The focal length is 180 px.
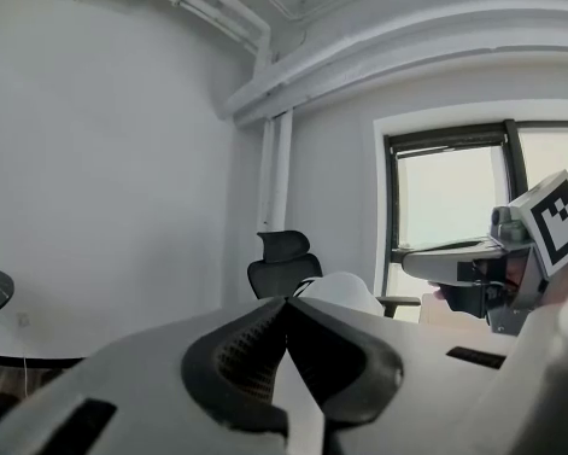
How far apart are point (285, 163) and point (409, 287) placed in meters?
1.335

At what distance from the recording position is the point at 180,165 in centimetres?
121.8

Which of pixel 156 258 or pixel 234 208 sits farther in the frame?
pixel 234 208

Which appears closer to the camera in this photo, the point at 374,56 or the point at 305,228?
the point at 374,56

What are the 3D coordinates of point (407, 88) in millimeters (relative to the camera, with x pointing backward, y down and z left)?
(-868, -904, -829)

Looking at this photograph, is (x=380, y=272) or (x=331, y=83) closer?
(x=331, y=83)

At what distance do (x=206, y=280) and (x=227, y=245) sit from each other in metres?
0.347

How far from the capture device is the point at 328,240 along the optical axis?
126.4 centimetres

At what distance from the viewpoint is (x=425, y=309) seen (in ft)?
2.231

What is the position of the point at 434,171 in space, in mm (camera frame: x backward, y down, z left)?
(-1077, -385, -1117)

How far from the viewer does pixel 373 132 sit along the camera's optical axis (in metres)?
1.044

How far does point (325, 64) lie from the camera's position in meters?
0.871

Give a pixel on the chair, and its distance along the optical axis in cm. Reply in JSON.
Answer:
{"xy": [284, 262], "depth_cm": 95.4}

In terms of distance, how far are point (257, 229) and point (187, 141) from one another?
0.900 meters

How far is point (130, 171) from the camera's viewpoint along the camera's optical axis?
962 mm

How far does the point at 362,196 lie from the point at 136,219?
1.505 meters

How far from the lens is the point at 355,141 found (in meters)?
1.133

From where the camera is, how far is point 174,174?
1193 millimetres
